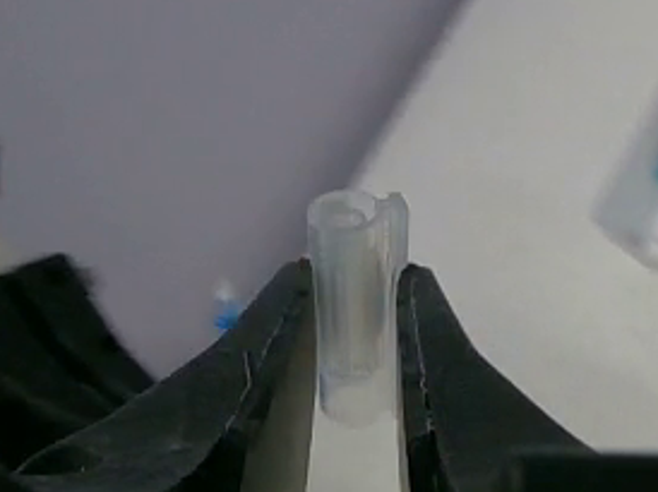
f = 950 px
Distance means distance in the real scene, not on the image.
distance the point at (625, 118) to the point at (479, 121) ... 7.0 in.
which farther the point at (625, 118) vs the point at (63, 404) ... The point at (625, 118).
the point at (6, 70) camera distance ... 31.5 in.
